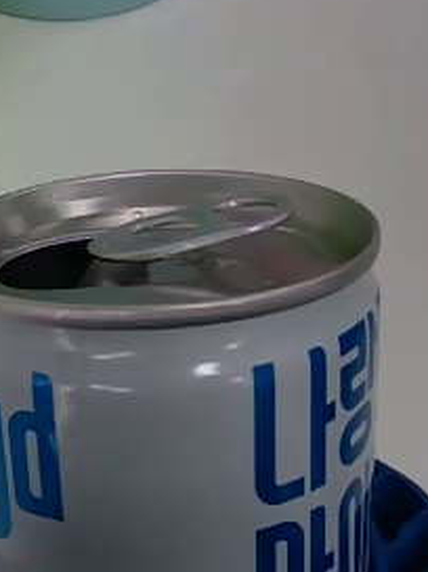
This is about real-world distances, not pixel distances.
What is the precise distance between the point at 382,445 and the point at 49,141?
15.9cm

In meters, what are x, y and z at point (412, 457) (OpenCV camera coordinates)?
(0.059, 0.051, 0.252)

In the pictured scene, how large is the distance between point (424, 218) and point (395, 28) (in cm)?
8.8

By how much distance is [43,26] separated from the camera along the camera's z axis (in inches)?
12.85

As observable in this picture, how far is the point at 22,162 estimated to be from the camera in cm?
30.0

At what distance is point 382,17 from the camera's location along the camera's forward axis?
32.8 cm

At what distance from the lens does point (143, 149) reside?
30.2cm

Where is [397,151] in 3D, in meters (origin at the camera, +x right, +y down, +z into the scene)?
(0.067, -0.049, 0.300)

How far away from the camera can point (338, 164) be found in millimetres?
298

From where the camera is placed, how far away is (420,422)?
25.7cm

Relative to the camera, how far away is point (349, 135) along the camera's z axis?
11.94 inches

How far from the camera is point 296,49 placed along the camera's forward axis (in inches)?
12.67

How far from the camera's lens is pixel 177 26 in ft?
1.072

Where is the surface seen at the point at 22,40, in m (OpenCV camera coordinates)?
(-0.078, -0.099, 0.324)

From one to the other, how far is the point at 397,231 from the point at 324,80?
0.070 meters

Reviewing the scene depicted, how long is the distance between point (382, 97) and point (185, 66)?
7.7 centimetres
